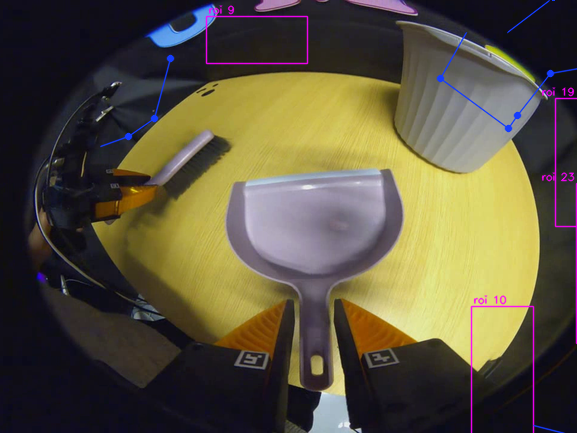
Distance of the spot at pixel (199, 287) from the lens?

about 0.183 m

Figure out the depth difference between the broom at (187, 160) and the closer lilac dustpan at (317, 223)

about 0.034 m

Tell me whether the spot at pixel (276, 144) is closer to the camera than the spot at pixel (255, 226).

no

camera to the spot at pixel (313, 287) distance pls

about 0.144 m

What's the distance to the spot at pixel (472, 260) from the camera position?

about 0.125 m

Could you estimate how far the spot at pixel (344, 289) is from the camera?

about 0.155 m

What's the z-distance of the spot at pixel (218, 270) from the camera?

about 0.186 m

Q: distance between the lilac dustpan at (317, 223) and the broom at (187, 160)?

about 0.184 m

